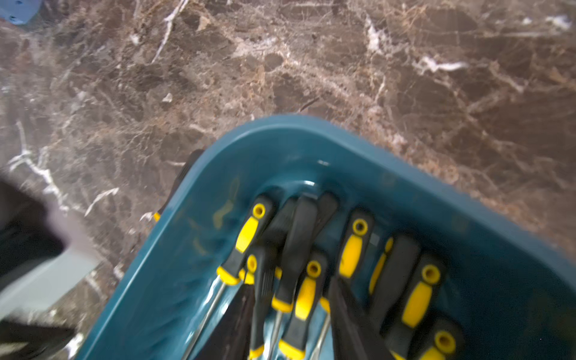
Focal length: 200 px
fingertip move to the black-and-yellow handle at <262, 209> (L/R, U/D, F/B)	2.1 centimetres to the left, 1.2 centimetres up, 5.1 centimetres forward.
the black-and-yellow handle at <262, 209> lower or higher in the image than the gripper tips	Higher.
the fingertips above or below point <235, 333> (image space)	Above.
